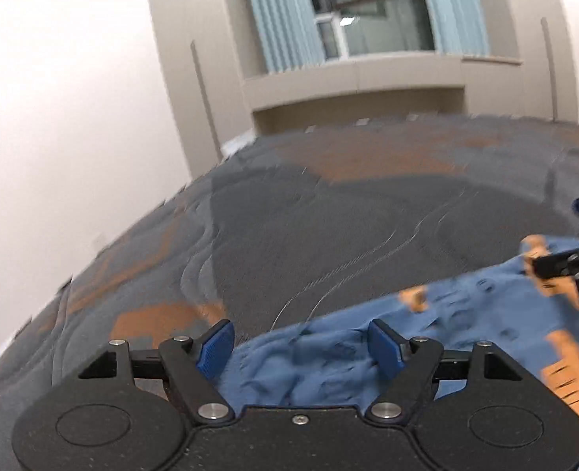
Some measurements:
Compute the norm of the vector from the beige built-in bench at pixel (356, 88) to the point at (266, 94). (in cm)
~55 centimeters.

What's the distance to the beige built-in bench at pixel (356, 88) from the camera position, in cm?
~158 centimeters.

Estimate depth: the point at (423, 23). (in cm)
~177 centimeters.

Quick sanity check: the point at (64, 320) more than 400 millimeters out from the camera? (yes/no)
No.

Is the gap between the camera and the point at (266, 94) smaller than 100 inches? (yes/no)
Yes.

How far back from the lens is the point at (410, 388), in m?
~0.06 meters.

